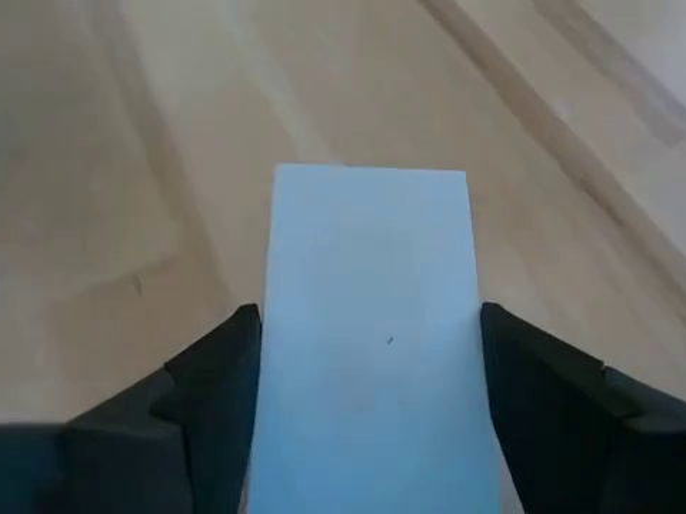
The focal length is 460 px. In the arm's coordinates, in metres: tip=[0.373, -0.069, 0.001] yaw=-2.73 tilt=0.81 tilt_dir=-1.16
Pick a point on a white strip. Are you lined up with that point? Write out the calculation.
White strip: pixel (375, 437)
Going straight down, the gripper lands at: (363, 361)
Gap right in the image ≈ 0.002 m
Gap up in the image ≈ -0.020 m
Image right, in the arm's axes = (cos(yaw), sin(yaw)) = (cos(-2.73), sin(-2.73)) = (-0.916, -0.400)
Image up, in the arm's axes = (-sin(yaw), cos(yaw)) = (0.400, -0.916)
Move = gap right * image right + gap up * image up = 0.002 * (-0.916, -0.400) + (-0.020) * (0.400, -0.916) = (-0.010, 0.018) m
Target = tip + move = (0.373, -0.069) + (-0.010, 0.018) = (0.363, -0.051) m
Length of the move = sqrt((-0.010)^2 + 0.018^2) = 0.021 m
Lined up (within 0.02 m)? 0.021 >= 0.02, so no
